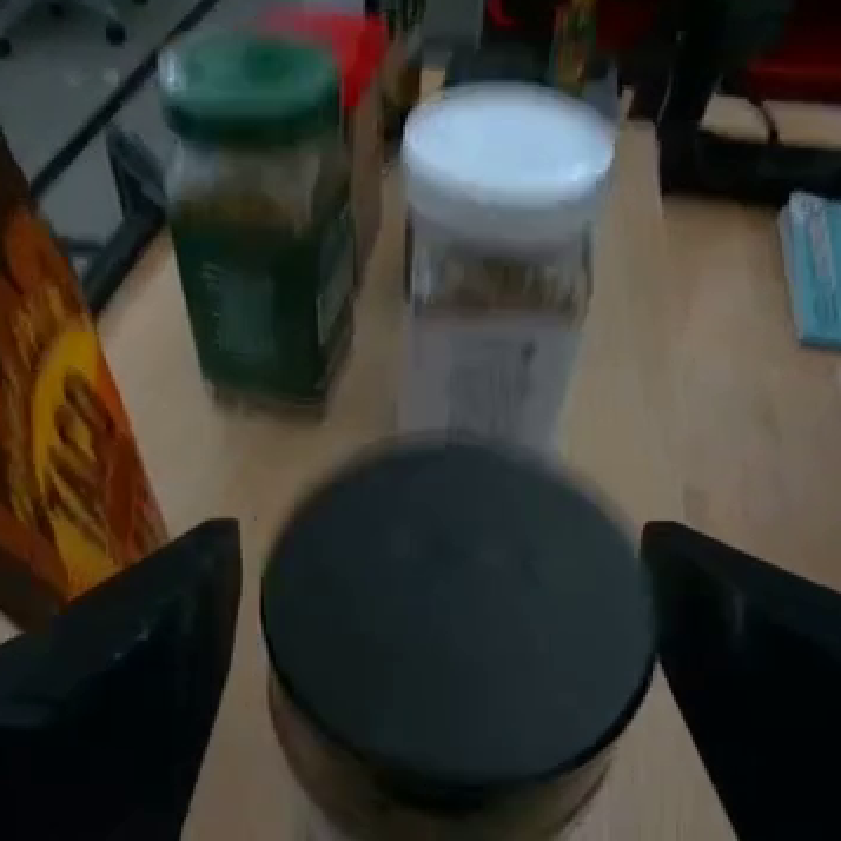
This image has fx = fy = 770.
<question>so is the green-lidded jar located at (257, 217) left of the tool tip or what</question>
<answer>yes</answer>
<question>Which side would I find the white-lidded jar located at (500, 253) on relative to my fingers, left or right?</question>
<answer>right</answer>
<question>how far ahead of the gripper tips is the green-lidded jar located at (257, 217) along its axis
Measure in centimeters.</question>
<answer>~10.2 centimeters</answer>
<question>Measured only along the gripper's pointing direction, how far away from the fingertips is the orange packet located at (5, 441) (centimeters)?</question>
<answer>~1.4 centimeters</answer>
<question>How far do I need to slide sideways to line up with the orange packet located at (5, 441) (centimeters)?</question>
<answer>left by 6.8 centimeters</answer>
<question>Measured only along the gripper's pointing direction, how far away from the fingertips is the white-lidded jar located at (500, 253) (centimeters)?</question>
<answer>~6.6 centimeters</answer>
